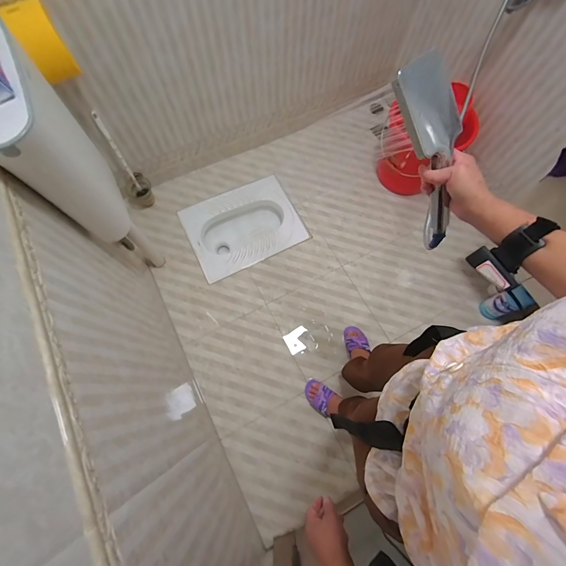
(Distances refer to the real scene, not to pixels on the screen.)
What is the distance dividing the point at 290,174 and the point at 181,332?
39.63 inches

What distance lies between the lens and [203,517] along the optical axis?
0.702 metres

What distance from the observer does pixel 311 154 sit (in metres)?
1.687

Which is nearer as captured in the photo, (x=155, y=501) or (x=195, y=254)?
(x=155, y=501)

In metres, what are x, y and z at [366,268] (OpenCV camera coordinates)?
(0.402, -0.071, 1.424)

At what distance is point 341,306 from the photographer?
1.367 m

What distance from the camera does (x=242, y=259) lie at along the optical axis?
142.1 cm

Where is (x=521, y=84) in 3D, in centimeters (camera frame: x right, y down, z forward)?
(90.0, -74.9, 111.6)

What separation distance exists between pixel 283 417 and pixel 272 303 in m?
0.480

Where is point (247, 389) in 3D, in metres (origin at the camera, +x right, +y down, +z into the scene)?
(-0.148, 0.444, 1.232)

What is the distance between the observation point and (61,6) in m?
0.787

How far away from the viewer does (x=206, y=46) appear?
3.580ft

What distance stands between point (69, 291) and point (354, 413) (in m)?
0.639

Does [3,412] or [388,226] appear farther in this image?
[388,226]

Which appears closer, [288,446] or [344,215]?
[288,446]

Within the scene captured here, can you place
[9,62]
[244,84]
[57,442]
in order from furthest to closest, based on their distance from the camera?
[244,84]
[9,62]
[57,442]

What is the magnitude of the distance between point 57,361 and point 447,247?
1568 mm

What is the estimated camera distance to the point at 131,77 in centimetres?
107.0

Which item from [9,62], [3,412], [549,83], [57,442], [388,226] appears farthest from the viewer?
[388,226]

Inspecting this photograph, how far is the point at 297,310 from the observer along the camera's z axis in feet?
4.463

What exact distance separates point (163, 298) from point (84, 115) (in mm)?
765

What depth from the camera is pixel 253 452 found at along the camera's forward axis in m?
1.156

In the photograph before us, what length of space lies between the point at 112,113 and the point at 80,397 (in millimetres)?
1089
